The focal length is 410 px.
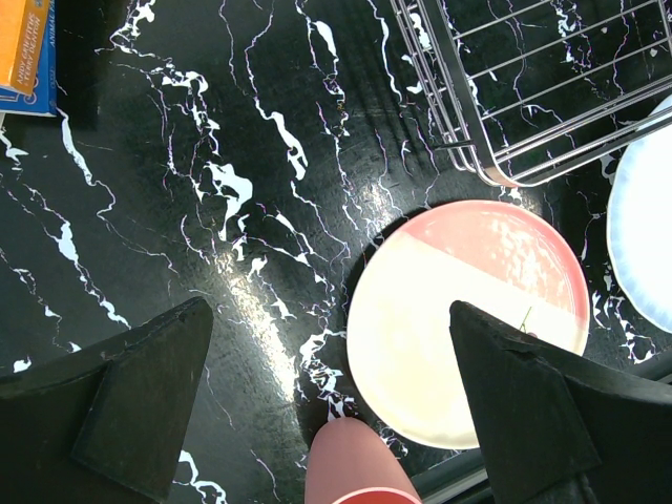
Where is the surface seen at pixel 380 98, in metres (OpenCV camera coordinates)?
(0.033, -0.120, 0.310)

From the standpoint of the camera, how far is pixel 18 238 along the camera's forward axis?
0.288 m

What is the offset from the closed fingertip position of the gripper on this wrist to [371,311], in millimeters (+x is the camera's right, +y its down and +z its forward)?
(28, 24, 171)

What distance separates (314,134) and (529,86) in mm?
178

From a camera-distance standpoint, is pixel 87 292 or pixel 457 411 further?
pixel 457 411

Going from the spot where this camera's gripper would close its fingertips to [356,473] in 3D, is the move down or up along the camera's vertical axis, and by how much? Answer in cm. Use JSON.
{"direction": "down", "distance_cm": 11.6}

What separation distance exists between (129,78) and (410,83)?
20.3 cm

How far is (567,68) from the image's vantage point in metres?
0.327

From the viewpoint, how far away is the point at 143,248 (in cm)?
30.1

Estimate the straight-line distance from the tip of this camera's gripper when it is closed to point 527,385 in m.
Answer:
0.074

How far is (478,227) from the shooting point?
12.76 inches

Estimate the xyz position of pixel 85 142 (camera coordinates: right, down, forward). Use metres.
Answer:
(-0.178, -0.080, 0.286)

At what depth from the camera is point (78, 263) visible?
29.6 cm

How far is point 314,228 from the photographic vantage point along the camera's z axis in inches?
12.46

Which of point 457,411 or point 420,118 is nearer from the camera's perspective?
point 420,118

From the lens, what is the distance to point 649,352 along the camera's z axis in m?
0.375

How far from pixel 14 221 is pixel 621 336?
0.503 meters

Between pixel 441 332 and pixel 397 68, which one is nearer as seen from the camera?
pixel 397 68

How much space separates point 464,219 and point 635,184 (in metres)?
0.132

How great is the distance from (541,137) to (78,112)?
1.149 feet

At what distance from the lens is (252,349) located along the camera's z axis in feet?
1.058

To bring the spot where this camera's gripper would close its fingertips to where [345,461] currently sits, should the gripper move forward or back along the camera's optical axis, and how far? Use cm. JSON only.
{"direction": "forward", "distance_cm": 12.1}

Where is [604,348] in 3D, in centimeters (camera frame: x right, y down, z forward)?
(24.2, 8.4, 36.7)

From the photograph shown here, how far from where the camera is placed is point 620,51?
33.1 centimetres

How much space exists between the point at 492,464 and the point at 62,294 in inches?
12.16
